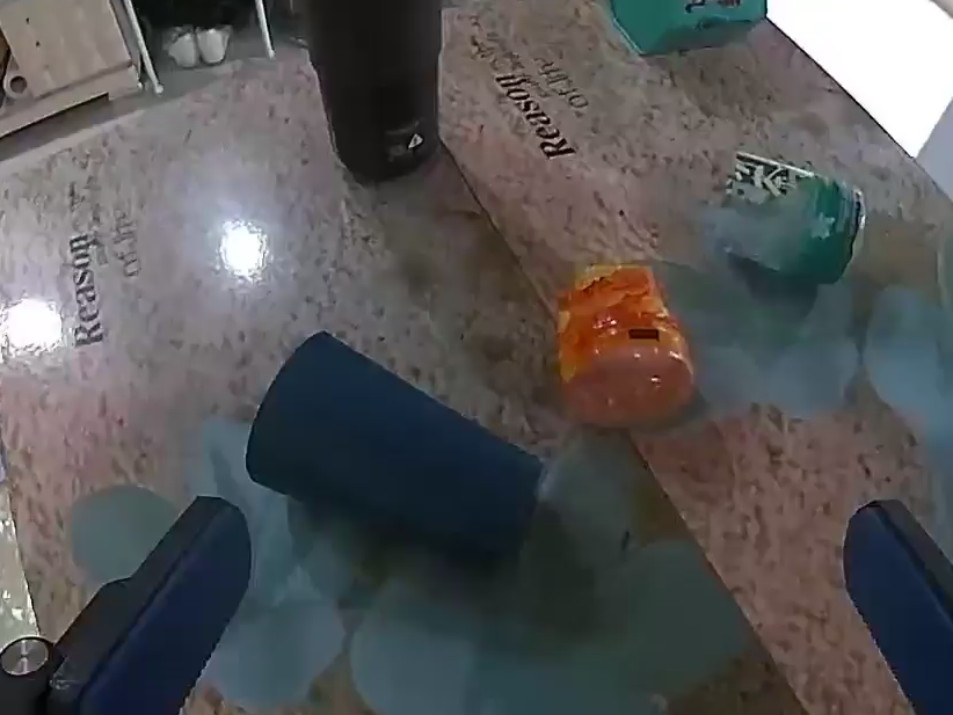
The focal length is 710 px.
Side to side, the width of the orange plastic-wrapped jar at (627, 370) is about 0.06 metres.
